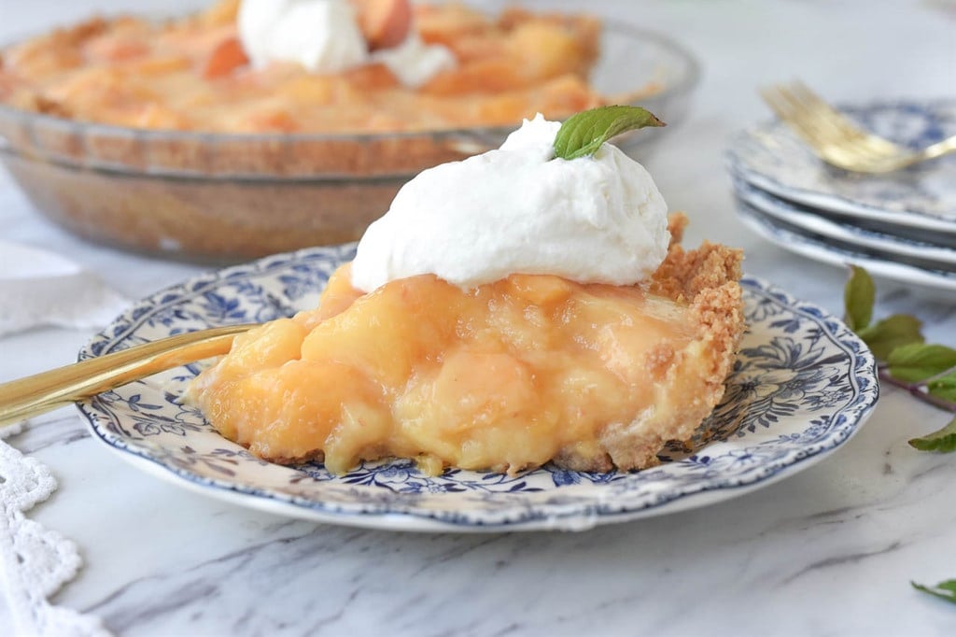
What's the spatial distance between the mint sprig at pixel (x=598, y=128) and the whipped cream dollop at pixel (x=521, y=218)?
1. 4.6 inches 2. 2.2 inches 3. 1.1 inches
3

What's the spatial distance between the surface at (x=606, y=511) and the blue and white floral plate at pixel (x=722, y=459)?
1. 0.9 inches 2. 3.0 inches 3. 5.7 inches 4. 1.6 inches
4

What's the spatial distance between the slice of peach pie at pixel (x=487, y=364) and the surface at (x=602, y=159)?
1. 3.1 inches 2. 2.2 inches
2

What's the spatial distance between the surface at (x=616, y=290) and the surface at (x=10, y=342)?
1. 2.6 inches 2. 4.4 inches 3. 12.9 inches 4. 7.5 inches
4

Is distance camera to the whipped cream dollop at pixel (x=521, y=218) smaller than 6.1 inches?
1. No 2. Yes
1

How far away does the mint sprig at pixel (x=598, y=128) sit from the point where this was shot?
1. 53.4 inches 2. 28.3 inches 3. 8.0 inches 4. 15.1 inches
4

